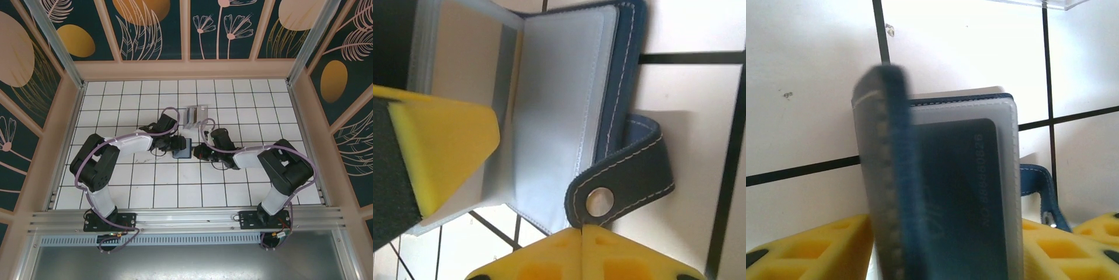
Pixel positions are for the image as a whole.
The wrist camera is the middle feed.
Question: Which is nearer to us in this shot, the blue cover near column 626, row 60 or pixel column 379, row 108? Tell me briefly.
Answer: Pixel column 379, row 108 sits closer.

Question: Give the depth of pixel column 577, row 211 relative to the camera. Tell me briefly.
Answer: The camera is 3.8 inches from pixel column 577, row 211.

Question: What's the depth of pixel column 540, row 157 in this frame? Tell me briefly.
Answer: It's 5.7 inches away.

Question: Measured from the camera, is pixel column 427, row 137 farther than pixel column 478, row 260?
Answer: Nope

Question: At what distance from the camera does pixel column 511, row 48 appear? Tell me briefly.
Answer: It's roughly 5.9 inches from the lens.

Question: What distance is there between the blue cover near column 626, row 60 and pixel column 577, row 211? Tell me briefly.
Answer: Around 2.2 inches, point to point.

